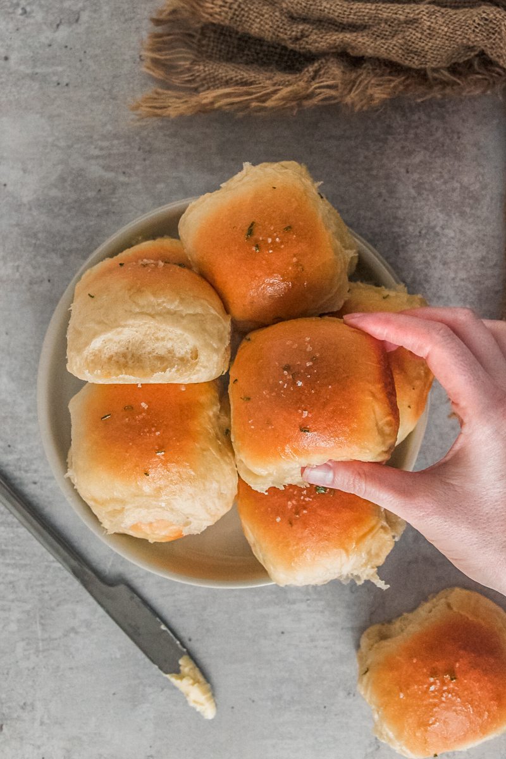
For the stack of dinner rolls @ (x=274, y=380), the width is 17.0 centimetres.
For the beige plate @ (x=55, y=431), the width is 18.1 centimetres.
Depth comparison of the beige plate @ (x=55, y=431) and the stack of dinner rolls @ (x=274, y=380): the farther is the beige plate.
